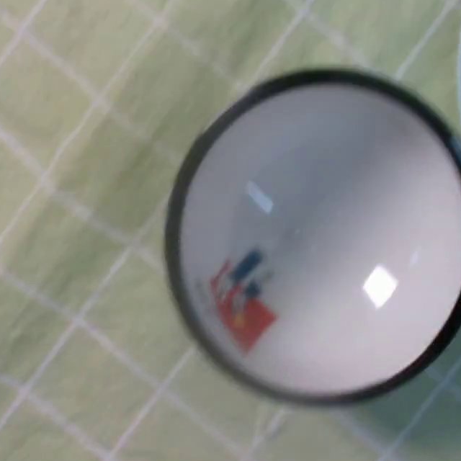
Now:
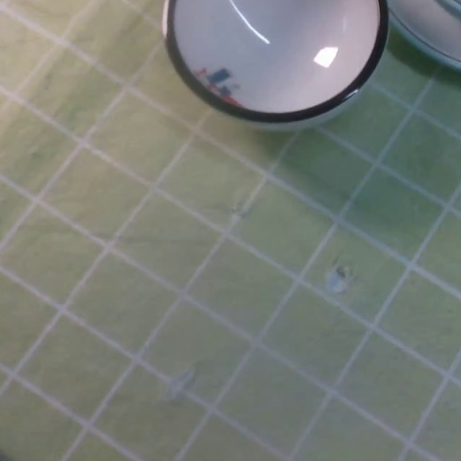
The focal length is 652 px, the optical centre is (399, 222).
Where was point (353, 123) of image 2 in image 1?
hidden
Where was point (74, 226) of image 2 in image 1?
[69, 428]
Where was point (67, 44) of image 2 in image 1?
[53, 188]
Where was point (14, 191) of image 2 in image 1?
out of view
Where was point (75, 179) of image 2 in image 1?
[69, 369]
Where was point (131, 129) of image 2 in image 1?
[134, 308]
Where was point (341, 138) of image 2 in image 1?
hidden
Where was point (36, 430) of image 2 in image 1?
out of view
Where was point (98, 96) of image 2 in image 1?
[93, 261]
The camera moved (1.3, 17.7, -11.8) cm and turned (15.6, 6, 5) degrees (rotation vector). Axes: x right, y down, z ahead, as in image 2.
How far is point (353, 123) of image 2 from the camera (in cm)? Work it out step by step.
Match in image 1: hidden, so can't triangulate
Estimated depth ≈ 37.8 cm
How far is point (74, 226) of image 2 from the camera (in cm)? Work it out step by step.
Match in image 1: (69, 428)
Lens distortion: small
Without the rotation = (69, 428) rotated by (-15.6, -6, -5) degrees = (-49, 711)
Disparity in y = 711 - 226 = 485 px
Pixels from centre = 711 - 222 = 489 px
Depth = (focal length · move down - pixels from centre · move ahead) / disparity = (652 · 17.7 - 489 · (-11.8)) / 485 = (11540.4 - (-5770.2)) / 485 = 17310.6 / 485 = 35.7 cm
